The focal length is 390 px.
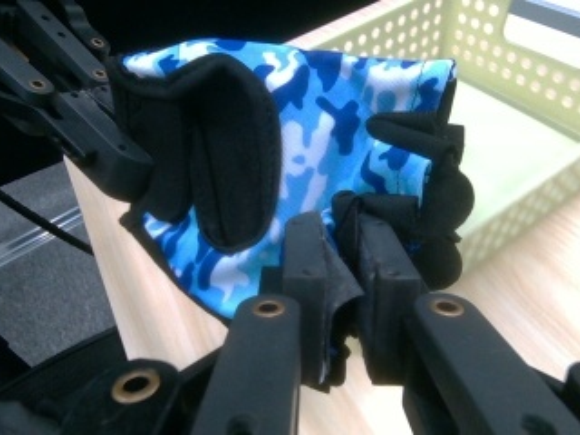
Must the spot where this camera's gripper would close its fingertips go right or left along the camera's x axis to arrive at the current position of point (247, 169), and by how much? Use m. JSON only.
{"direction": "left", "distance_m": 0.025}

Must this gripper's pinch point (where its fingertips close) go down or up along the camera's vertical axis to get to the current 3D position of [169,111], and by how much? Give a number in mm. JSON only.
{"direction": "up", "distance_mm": 45}

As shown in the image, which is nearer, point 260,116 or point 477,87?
point 260,116

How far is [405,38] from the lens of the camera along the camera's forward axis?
14.38 inches

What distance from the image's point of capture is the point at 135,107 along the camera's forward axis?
0.459 ft

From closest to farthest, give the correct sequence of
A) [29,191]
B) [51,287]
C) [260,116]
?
[260,116], [51,287], [29,191]

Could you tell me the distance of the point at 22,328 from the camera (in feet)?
3.431

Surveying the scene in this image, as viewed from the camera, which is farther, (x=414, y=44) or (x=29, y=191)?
(x=29, y=191)

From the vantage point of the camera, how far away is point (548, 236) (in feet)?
0.881

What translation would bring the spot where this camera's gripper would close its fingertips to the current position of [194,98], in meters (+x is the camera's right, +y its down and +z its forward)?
(-0.043, -0.048, 0.020)

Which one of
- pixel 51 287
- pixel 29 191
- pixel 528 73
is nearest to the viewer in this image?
pixel 528 73

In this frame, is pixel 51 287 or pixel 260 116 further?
pixel 51 287

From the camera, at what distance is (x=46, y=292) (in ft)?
3.625

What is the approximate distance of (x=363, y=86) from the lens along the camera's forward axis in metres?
0.130

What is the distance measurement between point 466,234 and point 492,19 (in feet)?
0.829

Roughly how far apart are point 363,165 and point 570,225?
0.222 metres

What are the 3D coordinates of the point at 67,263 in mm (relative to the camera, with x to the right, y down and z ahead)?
(-649, 135, 1153)

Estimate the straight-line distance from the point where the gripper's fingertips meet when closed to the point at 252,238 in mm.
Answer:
39

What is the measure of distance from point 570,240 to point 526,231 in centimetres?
2.8

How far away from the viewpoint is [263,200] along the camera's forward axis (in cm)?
13.7

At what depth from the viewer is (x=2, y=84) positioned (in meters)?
0.141

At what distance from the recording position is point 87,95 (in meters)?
0.153

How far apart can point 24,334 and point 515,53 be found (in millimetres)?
1220

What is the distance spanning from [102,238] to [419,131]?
30.6cm

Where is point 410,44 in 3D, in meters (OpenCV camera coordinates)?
(0.115, -0.165, 0.373)

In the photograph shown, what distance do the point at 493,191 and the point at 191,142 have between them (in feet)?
0.807

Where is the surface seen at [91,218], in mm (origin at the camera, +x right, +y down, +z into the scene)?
(-178, 1, 355)
